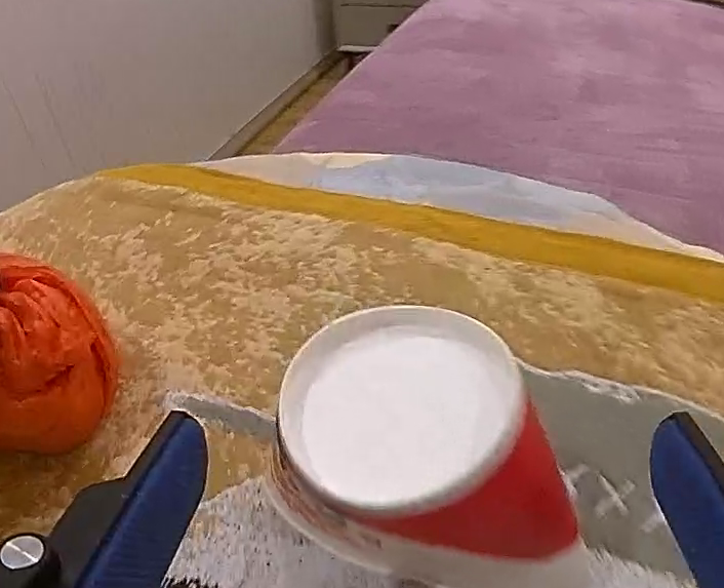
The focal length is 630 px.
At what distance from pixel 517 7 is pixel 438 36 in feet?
0.708

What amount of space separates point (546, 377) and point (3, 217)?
12.37 inches

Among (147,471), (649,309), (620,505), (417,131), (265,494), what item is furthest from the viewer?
(417,131)

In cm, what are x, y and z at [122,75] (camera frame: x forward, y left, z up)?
(127.0, 54.0, 47.1)

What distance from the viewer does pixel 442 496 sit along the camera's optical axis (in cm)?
10.7

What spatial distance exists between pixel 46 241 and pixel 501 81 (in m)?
0.685

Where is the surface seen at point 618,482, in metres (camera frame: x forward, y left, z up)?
(0.176, -0.077, -0.059)

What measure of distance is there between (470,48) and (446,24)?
0.127 m

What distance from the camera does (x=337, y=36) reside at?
2031 mm

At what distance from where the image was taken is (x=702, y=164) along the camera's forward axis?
63.1cm

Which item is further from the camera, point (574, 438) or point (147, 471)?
point (574, 438)

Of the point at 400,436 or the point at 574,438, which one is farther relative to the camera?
the point at 574,438

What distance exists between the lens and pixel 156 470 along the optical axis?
98 mm

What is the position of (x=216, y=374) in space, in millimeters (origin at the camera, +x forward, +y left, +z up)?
(232, 55, -30)

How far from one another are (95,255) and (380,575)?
205 mm

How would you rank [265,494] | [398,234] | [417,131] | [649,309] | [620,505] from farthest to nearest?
[417,131], [398,234], [649,309], [265,494], [620,505]

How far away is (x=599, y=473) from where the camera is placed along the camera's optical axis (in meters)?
0.180

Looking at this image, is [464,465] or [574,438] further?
[574,438]

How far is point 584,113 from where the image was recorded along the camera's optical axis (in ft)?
2.419

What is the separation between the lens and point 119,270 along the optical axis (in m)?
0.278

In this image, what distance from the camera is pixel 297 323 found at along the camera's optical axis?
9.59 inches

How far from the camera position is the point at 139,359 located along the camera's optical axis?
0.791 ft

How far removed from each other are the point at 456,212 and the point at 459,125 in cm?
49.1
